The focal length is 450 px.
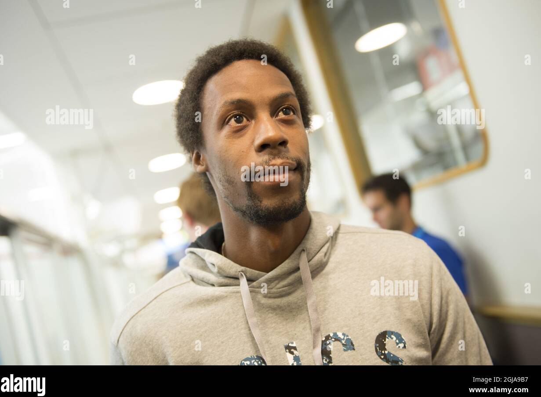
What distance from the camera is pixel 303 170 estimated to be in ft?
2.48

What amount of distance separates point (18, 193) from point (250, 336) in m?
2.74

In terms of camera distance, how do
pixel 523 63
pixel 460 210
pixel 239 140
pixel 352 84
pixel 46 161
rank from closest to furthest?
pixel 239 140
pixel 523 63
pixel 460 210
pixel 352 84
pixel 46 161

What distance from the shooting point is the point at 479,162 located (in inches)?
67.6

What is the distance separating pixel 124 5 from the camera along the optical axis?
6.80 ft

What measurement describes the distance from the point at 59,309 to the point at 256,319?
333 centimetres

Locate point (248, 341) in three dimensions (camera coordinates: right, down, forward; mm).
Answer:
(-37, 238, 746)

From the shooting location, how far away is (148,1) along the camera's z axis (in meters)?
2.09

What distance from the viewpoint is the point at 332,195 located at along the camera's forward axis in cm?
312

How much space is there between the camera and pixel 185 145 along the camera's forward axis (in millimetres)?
959

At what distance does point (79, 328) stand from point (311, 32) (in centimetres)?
329

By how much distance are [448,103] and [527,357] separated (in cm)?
102

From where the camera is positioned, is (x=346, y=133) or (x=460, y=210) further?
(x=346, y=133)

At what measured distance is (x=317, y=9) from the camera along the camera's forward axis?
8.54 ft

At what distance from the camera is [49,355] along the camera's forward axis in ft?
9.68

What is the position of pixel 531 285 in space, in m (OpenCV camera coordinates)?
(0.93, 0.31, 1.60)

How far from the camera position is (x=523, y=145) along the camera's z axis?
58.0 inches

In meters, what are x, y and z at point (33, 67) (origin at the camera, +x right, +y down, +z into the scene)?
(-1.27, -0.70, 2.36)

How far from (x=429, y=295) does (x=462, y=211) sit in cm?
129

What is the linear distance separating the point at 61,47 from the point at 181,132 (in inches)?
65.9

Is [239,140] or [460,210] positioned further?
[460,210]

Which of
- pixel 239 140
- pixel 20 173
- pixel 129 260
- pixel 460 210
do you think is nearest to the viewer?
pixel 239 140

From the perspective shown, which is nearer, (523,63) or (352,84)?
(523,63)
